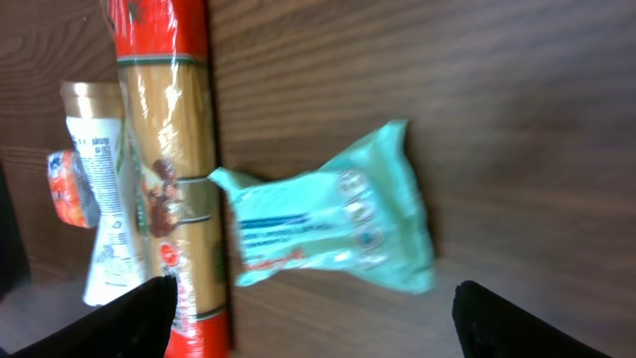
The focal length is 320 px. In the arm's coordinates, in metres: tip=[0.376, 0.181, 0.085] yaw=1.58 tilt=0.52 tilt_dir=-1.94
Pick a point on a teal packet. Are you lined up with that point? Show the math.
Teal packet: at (332, 219)
Going straight down, the gripper lands at: (384, 218)
Offset right in the picture ~ -0.026 m
Offset up in the picture ~ -0.004 m
Picture right, in the arm's axes = (cos(yaw), sin(yaw)) = (cos(1.58), sin(1.58)) = (-0.009, 1.000)
Picture up, in the arm's axes = (-sin(yaw), cos(yaw)) = (-1.000, -0.009)
Move = offset right * picture right + offset up * picture up = -0.026 * (-0.009, 1.000) + (-0.004) * (-1.000, -0.009) = (0.004, -0.026) m
Goal = tip + move = (0.376, 0.181) + (0.004, -0.026) = (0.380, 0.155) m
Length of the move = sqrt(0.004**2 + (-0.026)**2) = 0.026 m
Lined up (within 0.02 m)? 0.026 >= 0.02, so no
